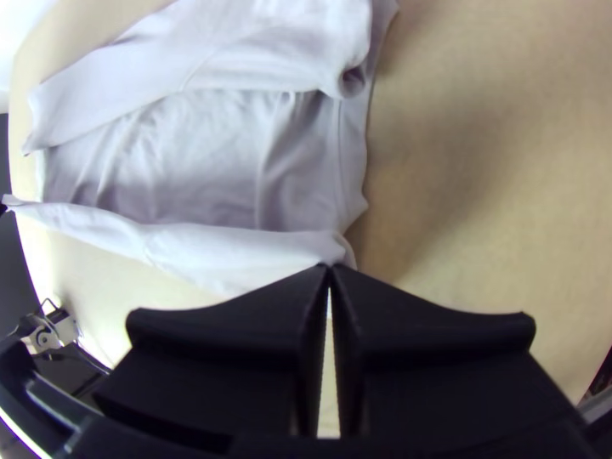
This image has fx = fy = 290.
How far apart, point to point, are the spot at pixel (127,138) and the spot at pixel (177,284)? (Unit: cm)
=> The real-world distance between the spot at pixel (127,138) and the spot at pixel (177,284) is approximately 16.4 cm.
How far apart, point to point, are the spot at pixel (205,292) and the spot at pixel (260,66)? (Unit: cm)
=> The real-world distance between the spot at pixel (205,292) and the spot at pixel (260,66) is approximately 22.0 cm.
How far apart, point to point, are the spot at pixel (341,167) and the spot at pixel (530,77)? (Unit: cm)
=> The real-world distance between the spot at pixel (341,167) and the spot at pixel (530,77) is approximately 16.5 cm.
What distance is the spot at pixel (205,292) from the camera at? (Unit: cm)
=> The spot at pixel (205,292) sits 28.6 cm from the camera.
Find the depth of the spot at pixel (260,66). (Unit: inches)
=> The spot at pixel (260,66) sits 7.2 in from the camera.
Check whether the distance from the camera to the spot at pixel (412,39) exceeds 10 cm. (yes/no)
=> yes
